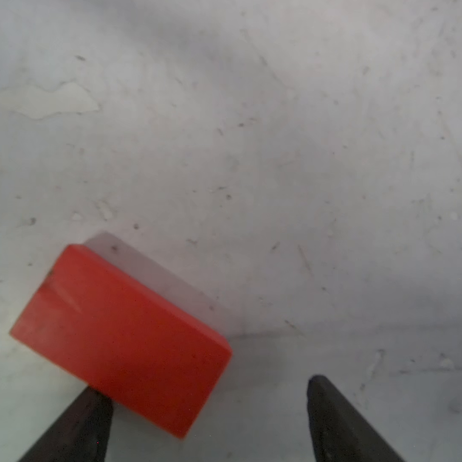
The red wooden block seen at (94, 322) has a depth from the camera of 8.5 centimeters.
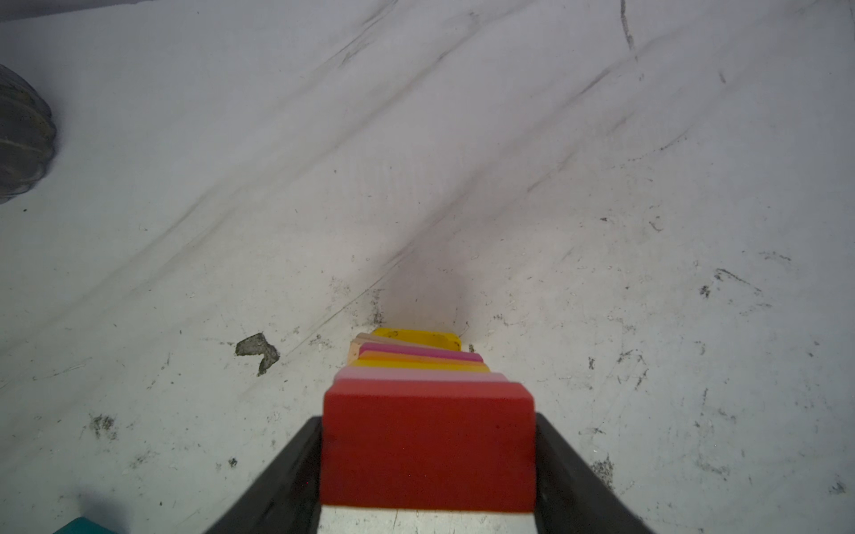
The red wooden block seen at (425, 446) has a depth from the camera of 8.2 centimeters.
